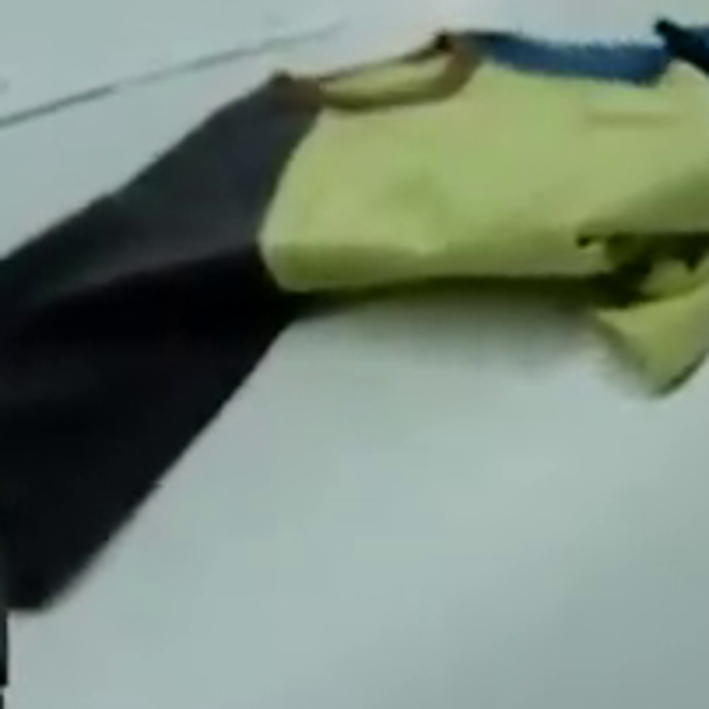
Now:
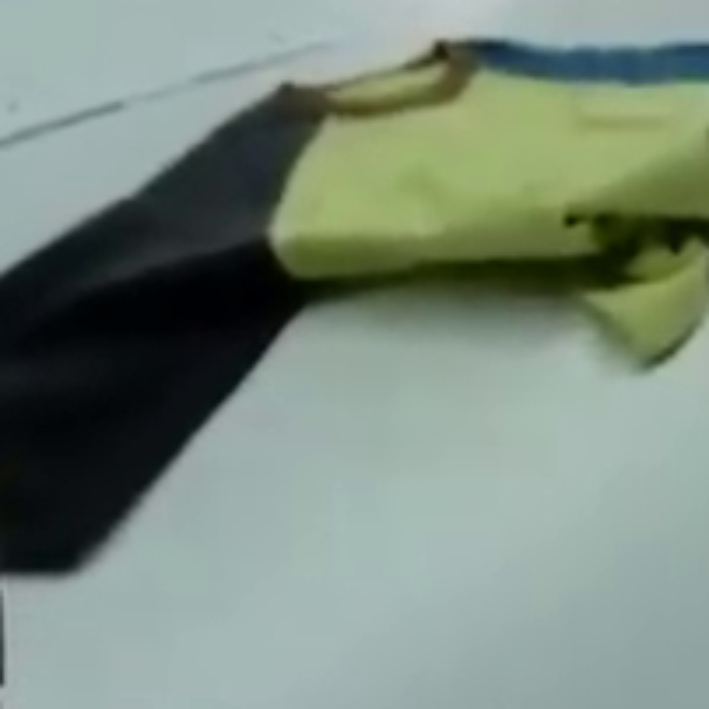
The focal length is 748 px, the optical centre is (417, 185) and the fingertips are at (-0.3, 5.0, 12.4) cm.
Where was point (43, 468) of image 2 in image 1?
[26, 481]
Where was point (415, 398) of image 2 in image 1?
[415, 419]
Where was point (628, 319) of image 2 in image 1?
[643, 341]
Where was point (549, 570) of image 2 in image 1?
[554, 604]
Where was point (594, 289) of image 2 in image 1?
[606, 307]
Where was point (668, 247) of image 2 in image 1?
[684, 263]
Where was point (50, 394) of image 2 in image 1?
[32, 405]
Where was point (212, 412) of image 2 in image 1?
[202, 427]
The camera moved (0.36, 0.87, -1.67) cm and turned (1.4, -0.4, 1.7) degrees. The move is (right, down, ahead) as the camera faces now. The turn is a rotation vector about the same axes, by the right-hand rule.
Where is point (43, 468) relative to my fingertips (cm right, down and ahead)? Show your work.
Same point in image 1: (26, 481)
Lens distortion: too large to triangulate
Depth: about 21.4 cm
Right of the camera: about -12.5 cm
Down from the camera: about 9.4 cm
From the fingertips = (right, down, depth) - fingertips = (-12.5, 9.4, 21.4) - (-0.3, 5.0, 12.4) = (-12.2, 4.4, 9.0) cm
If I closed now, would that point be between the fingertips? no
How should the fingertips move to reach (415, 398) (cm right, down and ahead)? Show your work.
Same point in image 1: (415, 419)
Lens distortion: small
Without the rotation = (415, 419) rotated by (-1.4, 0.4, -1.7) degrees = (427, 439)
Disparity in y = 439 - 398 = 41 px
Pixels from centre = 439 - 185 = 254 px
Depth = (focal length * move down - pixels from centre * move ahead) / disparity = (748 * 0.87 - 254 * (-1.67)) / 41 = (650.76 - (-424.18)) / 41 = 1074.94 / 41 = 26.2 cm
Right of the camera: about -0.1 cm
Down from the camera: about 7.7 cm
From the fingertips = (right, down, depth) - fingertips = (-0.1, 7.7, 26.2) - (-0.3, 5.0, 12.4) = (0.2, 2.7, 13.8) cm
If I closed now, would that point be between the fingertips? no
